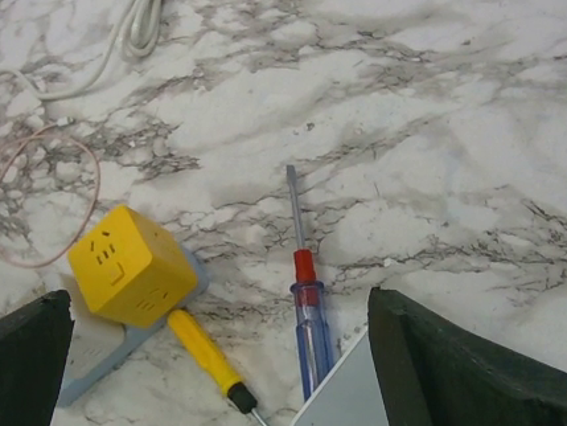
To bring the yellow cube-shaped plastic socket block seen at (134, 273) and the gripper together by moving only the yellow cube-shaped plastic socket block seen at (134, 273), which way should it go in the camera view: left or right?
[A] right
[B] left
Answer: A
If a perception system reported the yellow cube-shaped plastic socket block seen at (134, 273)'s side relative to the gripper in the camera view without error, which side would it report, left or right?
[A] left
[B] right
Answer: A
